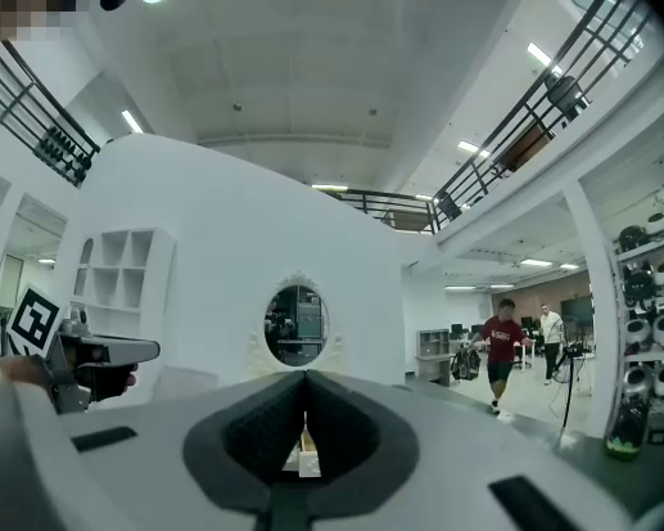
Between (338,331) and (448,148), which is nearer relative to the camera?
(338,331)

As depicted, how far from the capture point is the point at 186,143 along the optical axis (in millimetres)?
1654

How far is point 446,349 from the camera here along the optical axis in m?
4.199

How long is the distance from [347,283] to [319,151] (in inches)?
195.65

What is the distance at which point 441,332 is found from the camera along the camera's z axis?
14.099 feet

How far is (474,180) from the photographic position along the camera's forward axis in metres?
2.851

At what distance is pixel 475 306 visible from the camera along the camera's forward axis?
5467 mm

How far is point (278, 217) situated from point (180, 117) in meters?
5.037

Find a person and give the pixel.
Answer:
[501, 351]

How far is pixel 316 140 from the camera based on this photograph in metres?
4.779

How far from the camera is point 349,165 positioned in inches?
219.30

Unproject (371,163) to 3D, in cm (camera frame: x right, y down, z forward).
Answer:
(123.2, -302.4, 551.6)

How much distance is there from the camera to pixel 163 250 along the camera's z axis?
119.9 centimetres

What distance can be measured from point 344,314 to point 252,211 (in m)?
1.106

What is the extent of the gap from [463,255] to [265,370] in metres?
4.050

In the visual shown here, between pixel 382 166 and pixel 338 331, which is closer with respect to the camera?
pixel 338 331

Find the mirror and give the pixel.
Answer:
[294, 325]

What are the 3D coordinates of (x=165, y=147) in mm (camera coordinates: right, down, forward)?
(-1877, -1438, 1589)

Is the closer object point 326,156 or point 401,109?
point 401,109
